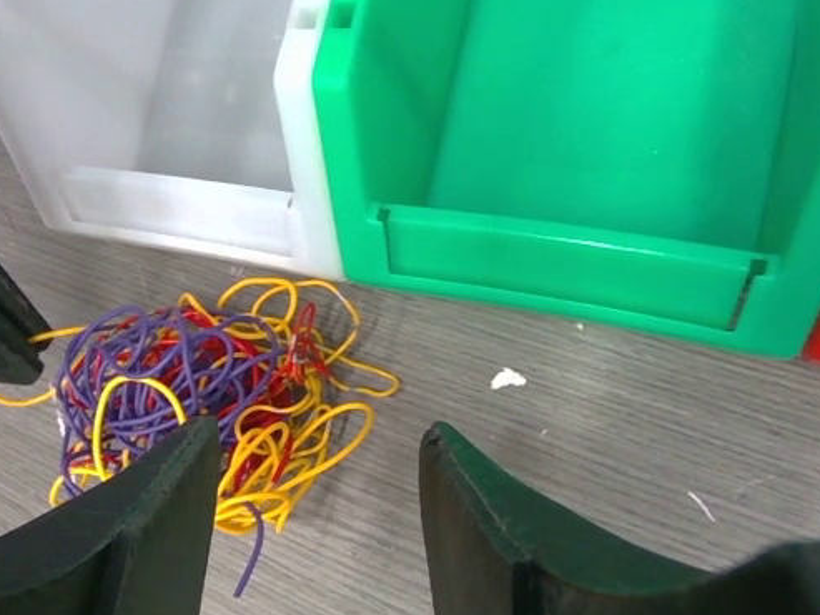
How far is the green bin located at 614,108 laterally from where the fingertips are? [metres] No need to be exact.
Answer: 0.09 metres right
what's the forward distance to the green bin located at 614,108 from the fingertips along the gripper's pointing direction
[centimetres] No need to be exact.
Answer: 12 centimetres
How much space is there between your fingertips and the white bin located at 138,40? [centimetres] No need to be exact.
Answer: 20 centimetres
